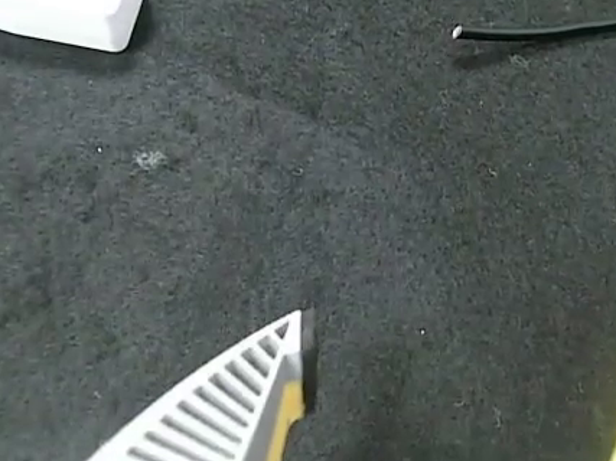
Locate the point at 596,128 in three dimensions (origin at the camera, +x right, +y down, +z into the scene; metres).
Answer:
(0.093, -0.033, 0.207)

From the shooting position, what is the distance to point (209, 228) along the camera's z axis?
0.592ft

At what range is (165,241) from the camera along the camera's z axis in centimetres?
17.8

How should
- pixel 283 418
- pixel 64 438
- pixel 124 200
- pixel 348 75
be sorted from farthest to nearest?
pixel 348 75
pixel 124 200
pixel 64 438
pixel 283 418

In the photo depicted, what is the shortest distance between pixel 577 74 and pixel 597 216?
0.053m

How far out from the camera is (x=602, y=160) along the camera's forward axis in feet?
0.663

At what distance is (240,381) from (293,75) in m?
0.119

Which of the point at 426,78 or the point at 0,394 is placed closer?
the point at 0,394

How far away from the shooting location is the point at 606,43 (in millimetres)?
222

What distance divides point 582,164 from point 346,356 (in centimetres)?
9.7

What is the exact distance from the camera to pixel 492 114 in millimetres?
205

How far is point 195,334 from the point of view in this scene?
16.8 centimetres

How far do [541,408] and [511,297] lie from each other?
0.030 m

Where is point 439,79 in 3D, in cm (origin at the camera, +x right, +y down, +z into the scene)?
(4.2, -4.9, 20.9)

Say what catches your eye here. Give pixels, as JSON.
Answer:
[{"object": "loose thin black cord", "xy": [603, 25]}]

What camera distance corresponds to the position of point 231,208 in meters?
0.183

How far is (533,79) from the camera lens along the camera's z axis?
0.696ft

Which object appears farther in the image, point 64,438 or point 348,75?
point 348,75
